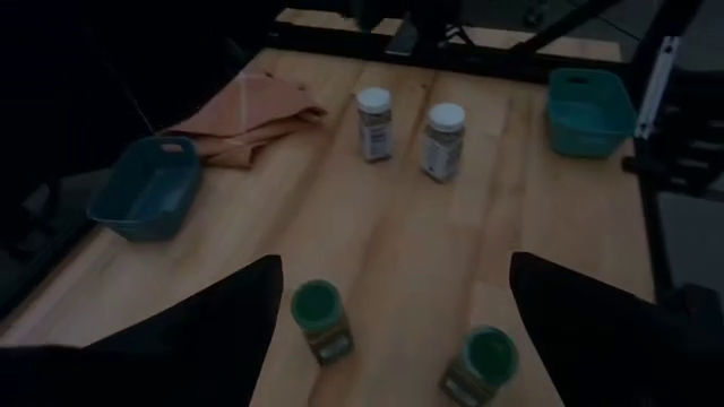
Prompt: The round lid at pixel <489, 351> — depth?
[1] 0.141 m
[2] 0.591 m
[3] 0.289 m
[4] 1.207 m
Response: 3

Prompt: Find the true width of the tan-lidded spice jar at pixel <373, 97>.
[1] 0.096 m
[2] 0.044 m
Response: 2

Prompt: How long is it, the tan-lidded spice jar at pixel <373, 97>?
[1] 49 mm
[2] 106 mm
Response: 2

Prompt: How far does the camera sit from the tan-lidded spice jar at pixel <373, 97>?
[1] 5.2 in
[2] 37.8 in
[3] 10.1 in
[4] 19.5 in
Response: 4

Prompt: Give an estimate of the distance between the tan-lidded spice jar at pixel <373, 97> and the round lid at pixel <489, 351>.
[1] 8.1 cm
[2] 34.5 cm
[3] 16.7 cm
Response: 2

